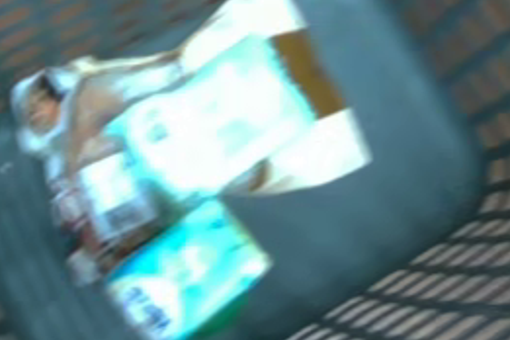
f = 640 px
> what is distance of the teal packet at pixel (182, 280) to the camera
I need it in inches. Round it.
Roughly 13 in.
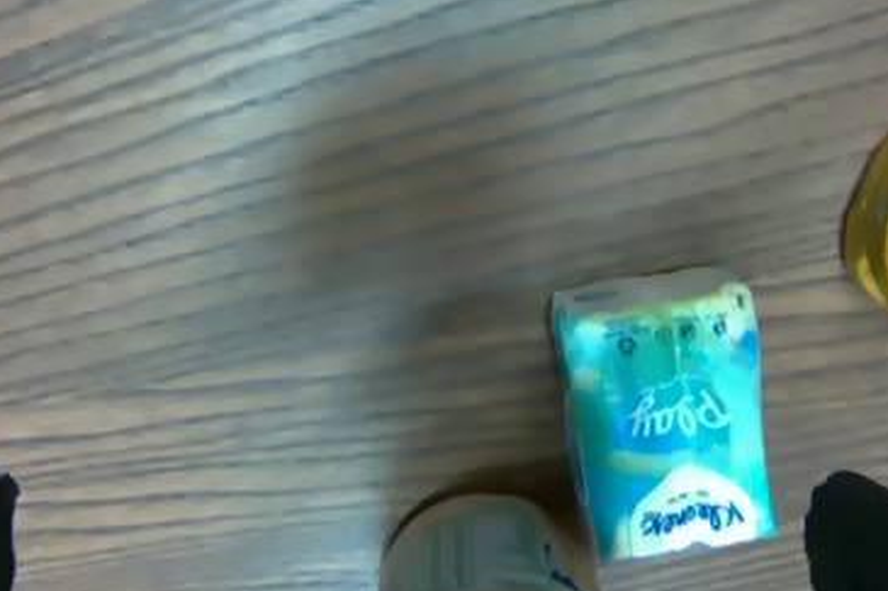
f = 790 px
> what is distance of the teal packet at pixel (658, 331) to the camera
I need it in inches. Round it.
Roughly 8 in.
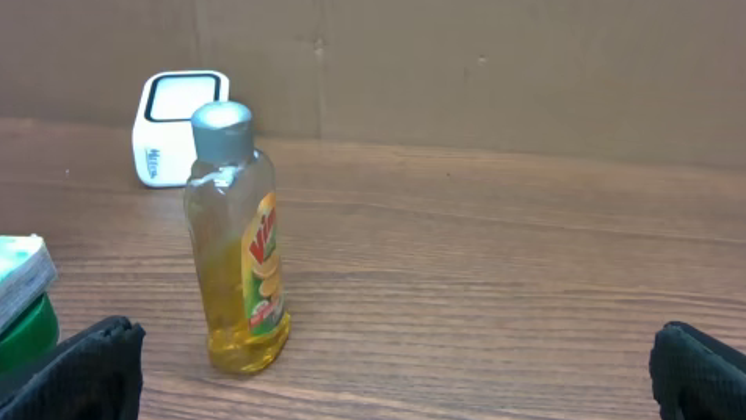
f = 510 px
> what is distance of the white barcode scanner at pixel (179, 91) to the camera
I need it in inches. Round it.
Roughly 22 in.
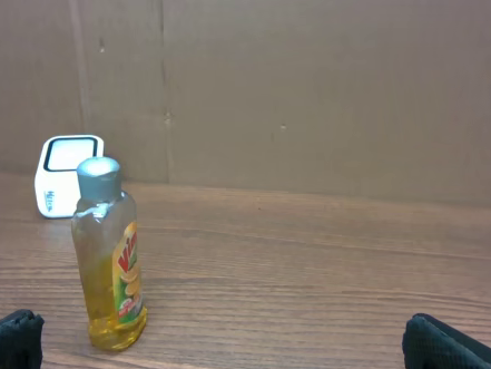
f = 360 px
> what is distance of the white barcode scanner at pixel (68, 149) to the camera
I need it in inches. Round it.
Roughly 22 in.
